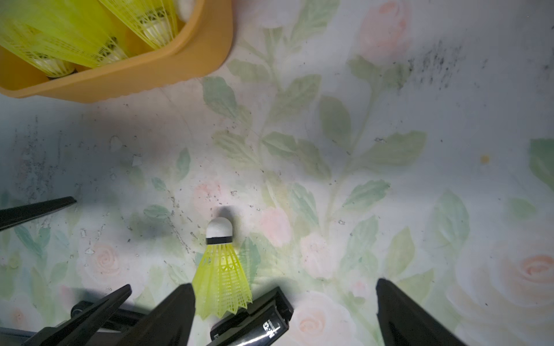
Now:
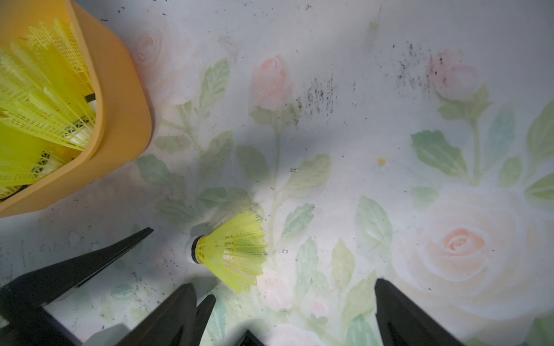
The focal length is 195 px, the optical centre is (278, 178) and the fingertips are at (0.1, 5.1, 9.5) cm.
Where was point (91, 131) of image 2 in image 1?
[168, 27]
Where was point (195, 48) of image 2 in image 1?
out of view
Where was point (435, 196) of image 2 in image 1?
[532, 213]
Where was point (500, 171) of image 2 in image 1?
out of view
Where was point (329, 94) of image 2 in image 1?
[451, 64]
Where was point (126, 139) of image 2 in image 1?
[208, 48]
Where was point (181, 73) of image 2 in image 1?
out of view
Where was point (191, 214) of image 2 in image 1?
[249, 155]
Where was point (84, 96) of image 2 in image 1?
out of view
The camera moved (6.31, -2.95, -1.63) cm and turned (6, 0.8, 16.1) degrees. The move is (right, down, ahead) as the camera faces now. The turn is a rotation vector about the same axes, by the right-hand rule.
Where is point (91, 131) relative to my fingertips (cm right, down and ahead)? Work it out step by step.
Match in image 1: (168, 27)
Lens distortion: small
Corrected for the turn = (168, 27) rotated by (-6, -0.8, -16.1) degrees = (139, 90)
Shift in x = 139 - 91 = 48 px
Pixels from centre = 139 - 278 = -139 px
Depth = (focal length × move right - pixels from centre × move ahead) / shift = (195 × 6.31 - (-139) × (-1.63)) / 48 = (1230.45 - 226.57) / 48 = 1003.88 / 48 = 20.9 cm
Right of the camera ≈ -20.2 cm
Down from the camera ≈ -4.7 cm
From the fingertips = (right, down, depth) - fingertips = (-20.2, -4.7, 20.9) - (0.1, 5.1, 9.5) = (-20.3, -9.8, 11.4) cm
Is that point where the fingertips would close? no
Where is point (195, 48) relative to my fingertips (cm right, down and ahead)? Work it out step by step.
Match in image 1: out of view, so can't triangulate
Depth by eye ≈ 21.4 cm
Right of the camera ≈ -9.2 cm
Down from the camera ≈ -13.4 cm
From the fingertips = (right, down, depth) - fingertips = (-9.2, -13.4, 21.4) - (0.1, 5.1, 9.5) = (-9.3, -18.5, 11.9) cm
Is that point where the fingertips would close? no
